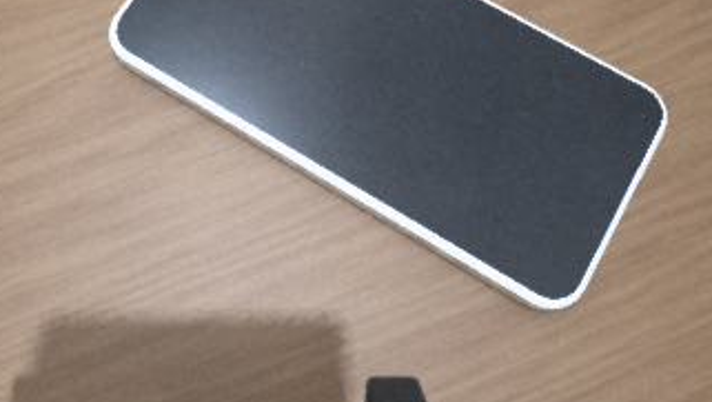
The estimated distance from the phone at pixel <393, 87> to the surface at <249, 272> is 6.2 centimeters.
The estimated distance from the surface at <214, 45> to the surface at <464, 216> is 7.9 centimeters.
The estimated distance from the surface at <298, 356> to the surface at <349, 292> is 2.1 centimeters.
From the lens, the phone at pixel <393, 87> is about 17.9 centimeters away.
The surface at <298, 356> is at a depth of 16.7 centimeters.
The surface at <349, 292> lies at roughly 17.3 centimeters from the camera.
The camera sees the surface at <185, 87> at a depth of 16.9 centimeters.
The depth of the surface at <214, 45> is 17.3 centimeters.
